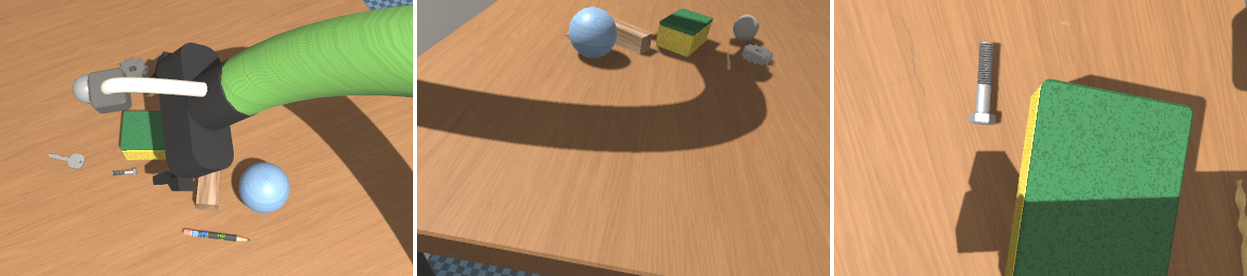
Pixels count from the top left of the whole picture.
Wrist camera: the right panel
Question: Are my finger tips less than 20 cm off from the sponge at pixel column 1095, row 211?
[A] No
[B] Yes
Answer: B

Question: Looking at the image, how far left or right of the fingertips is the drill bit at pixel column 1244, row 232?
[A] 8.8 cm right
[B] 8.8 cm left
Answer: A

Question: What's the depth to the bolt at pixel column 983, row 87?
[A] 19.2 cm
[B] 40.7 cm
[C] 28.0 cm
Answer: A

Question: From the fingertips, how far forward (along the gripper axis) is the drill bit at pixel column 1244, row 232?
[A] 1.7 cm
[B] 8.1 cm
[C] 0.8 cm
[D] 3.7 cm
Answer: B

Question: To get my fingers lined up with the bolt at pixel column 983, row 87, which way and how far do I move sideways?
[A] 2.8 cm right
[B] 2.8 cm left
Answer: B

